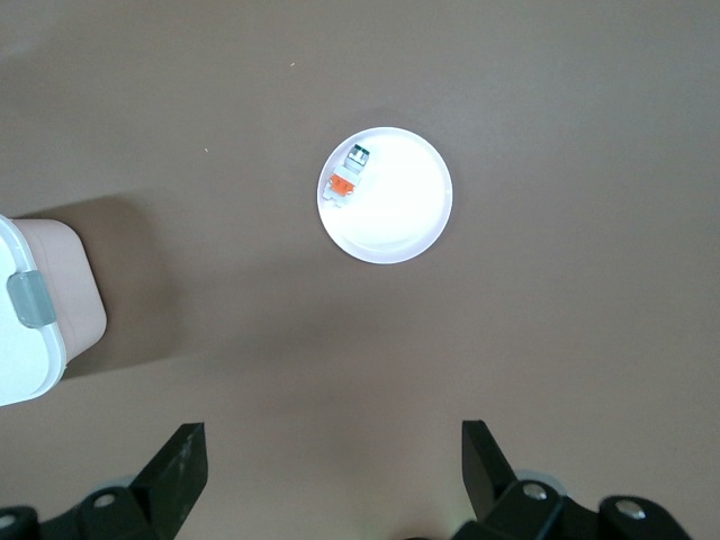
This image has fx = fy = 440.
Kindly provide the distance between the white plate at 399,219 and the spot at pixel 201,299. about 32 cm
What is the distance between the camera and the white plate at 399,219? about 62 cm
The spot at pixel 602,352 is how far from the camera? about 64 cm
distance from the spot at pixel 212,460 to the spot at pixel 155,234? about 37 cm
